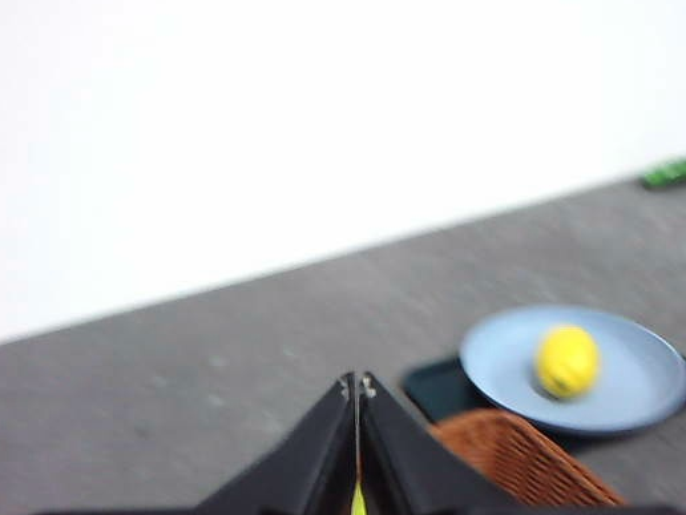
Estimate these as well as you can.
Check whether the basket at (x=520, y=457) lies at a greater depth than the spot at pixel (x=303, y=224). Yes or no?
No.
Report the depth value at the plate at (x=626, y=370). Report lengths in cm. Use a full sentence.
In camera coordinates, the plate at (x=626, y=370) has a depth of 59.1 centimeters.
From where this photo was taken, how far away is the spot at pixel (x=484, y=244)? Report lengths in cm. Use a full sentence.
Along the camera's viewing axis, the spot at pixel (x=484, y=244) is 90.0 centimeters out.
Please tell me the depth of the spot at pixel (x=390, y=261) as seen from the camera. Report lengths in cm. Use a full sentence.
Looking through the camera, the spot at pixel (x=390, y=261) is about 87.4 centimeters away.
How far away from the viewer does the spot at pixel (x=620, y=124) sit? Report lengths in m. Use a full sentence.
In camera coordinates, the spot at pixel (x=620, y=124) has a depth of 1.038 meters.
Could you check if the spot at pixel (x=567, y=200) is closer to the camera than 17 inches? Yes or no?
No.
